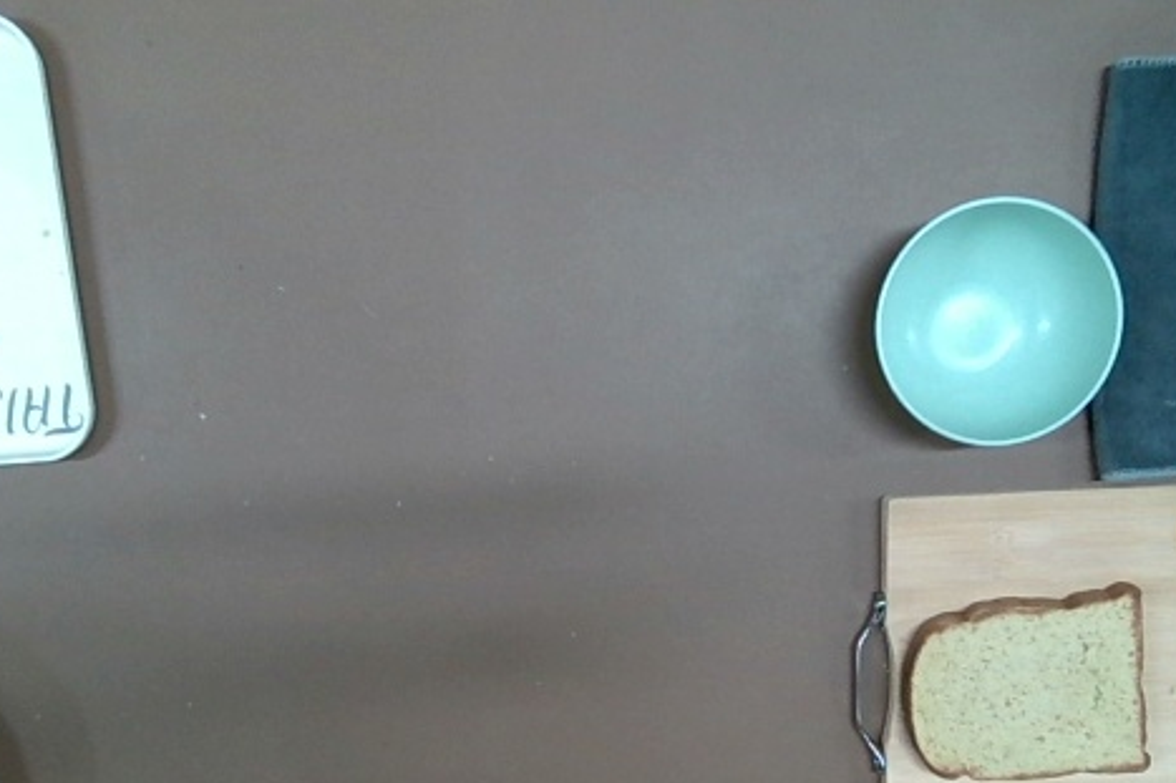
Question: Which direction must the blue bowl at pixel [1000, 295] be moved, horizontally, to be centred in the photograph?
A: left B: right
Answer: A: left

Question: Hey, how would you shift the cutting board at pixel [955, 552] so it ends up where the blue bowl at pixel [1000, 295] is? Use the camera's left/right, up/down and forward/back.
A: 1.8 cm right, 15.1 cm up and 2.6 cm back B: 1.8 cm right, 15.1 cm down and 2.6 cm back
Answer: A: 1.8 cm right, 15.1 cm up and 2.6 cm back

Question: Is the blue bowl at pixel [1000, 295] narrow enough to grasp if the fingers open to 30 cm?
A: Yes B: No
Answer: A: Yes

